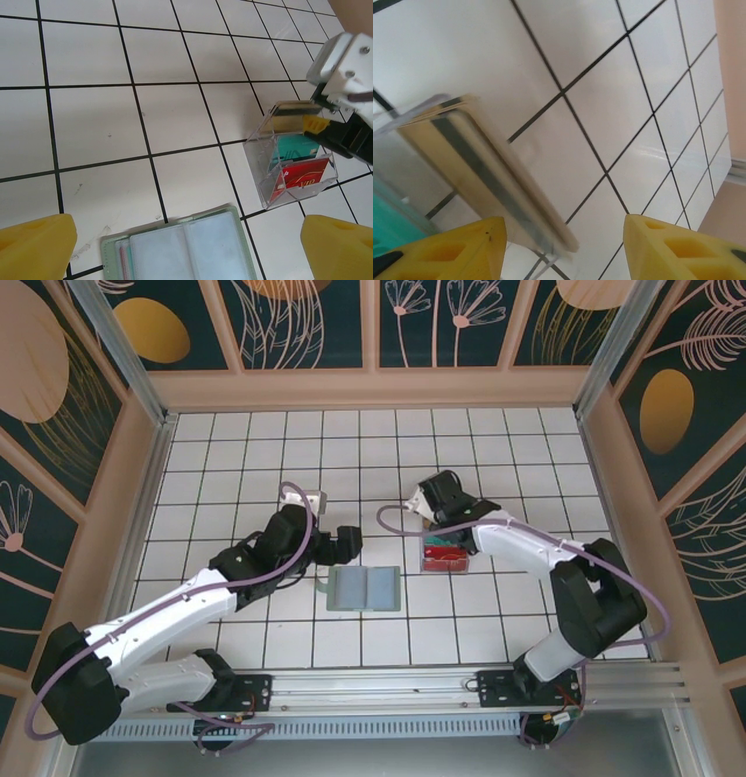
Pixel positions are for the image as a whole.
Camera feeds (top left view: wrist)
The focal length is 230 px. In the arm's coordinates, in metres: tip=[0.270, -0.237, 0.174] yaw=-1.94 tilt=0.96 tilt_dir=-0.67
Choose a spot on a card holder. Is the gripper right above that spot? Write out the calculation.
Card holder: pixel (180, 251)
Spot straight below the gripper: (124, 238)
Gap right in the picture ≈ 0.060 m
Gap up in the picture ≈ -0.011 m
Picture right, in the arm's axes = (cos(yaw), sin(yaw)) = (cos(-1.94), sin(-1.94)) = (-0.361, -0.933)
Picture up, in the arm's axes = (-sin(yaw), cos(yaw)) = (0.933, -0.361)
Move = gap right × picture right + gap up × picture up = 0.060 × (-0.361, -0.933) + (-0.011) × (0.933, -0.361) = (-0.032, -0.052) m
Target = tip + move = (0.270, -0.237) + (-0.032, -0.052) = (0.238, -0.289) m
Distance to move = √((-0.032)² + (-0.052)²) = 0.061 m
Lined up (within 0.02 m)? 0.061 ≥ 0.02, so no
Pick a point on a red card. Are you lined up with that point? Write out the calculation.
Red card: pixel (303, 175)
Spot straight below the gripper: (124, 238)
Gap right in the picture ≈ 0.218 m
Gap up in the picture ≈ 0.080 m
Picture right, in the arm's axes = (cos(yaw), sin(yaw)) = (cos(-1.94), sin(-1.94)) = (-0.361, -0.933)
Picture up, in the arm's axes = (-sin(yaw), cos(yaw)) = (0.933, -0.361)
Move = gap right × picture right + gap up × picture up = 0.218 × (-0.361, -0.933) + 0.080 × (0.933, -0.361) = (-0.004, -0.232) m
Target = tip + move = (0.270, -0.237) + (-0.004, -0.232) = (0.266, -0.469) m
Distance to move = √((-0.004)² + (-0.232)²) = 0.232 m
Lined up (within 0.02 m)? 0.232 ≥ 0.02, so no
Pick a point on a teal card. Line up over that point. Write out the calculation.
Teal card: pixel (294, 149)
Spot straight below the gripper: (124, 238)
Gap right in the picture ≈ 0.200 m
Gap up in the picture ≈ 0.110 m
Picture right, in the arm's axes = (cos(yaw), sin(yaw)) = (cos(-1.94), sin(-1.94)) = (-0.361, -0.933)
Picture up, in the arm's axes = (-sin(yaw), cos(yaw)) = (0.933, -0.361)
Move = gap right × picture right + gap up × picture up = 0.200 × (-0.361, -0.933) + 0.110 × (0.933, -0.361) = (0.030, -0.226) m
Target = tip + move = (0.270, -0.237) + (0.030, -0.226) = (0.300, -0.463) m
Distance to move = √(0.030² + (-0.226)²) = 0.228 m
Lined up before the move (within 0.02 m)? 0.228 ≥ 0.02, so no
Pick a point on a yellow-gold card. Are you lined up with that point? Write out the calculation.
Yellow-gold card: pixel (291, 119)
Spot straight below the gripper: (124, 238)
Gap right in the picture ≈ 0.190 m
Gap up in the picture ≈ 0.145 m
Picture right, in the arm's axes = (cos(yaw), sin(yaw)) = (cos(-1.94), sin(-1.94)) = (-0.361, -0.933)
Picture up, in the arm's axes = (-sin(yaw), cos(yaw)) = (0.933, -0.361)
Move = gap right × picture right + gap up × picture up = 0.190 × (-0.361, -0.933) + 0.145 × (0.933, -0.361) = (0.067, -0.230) m
Target = tip + move = (0.270, -0.237) + (0.067, -0.230) = (0.337, -0.467) m
Distance to move = √(0.067² + (-0.230)²) = 0.240 m
Lined up (within 0.02 m)? 0.240 ≥ 0.02, so no
